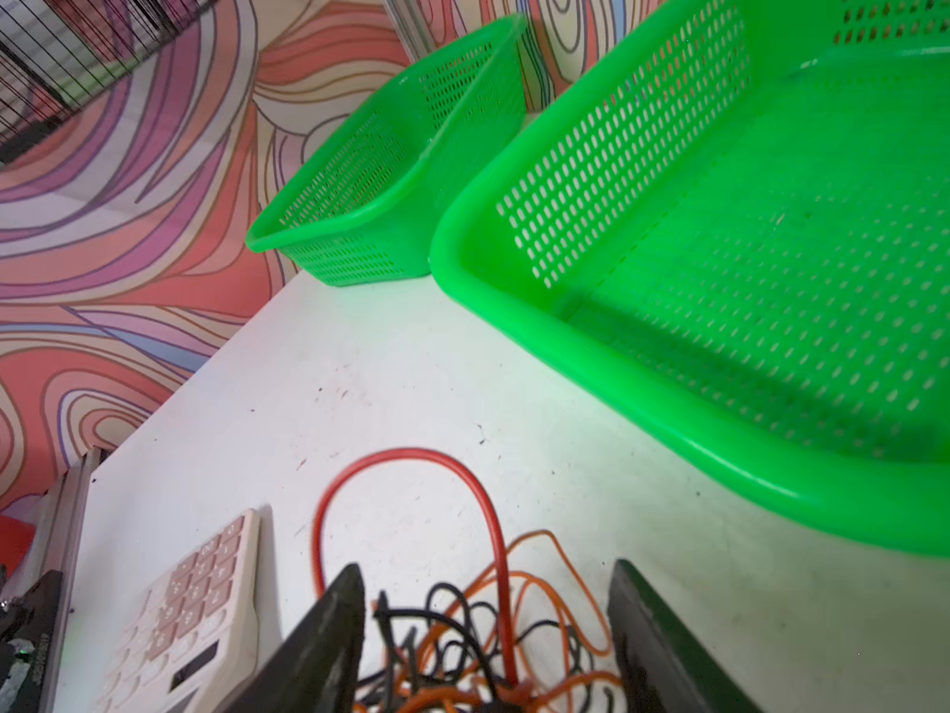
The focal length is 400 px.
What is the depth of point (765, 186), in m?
0.27
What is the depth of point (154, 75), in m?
0.48
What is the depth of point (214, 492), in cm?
36.2
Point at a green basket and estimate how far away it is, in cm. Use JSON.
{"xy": [350, 218], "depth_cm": 32.9}
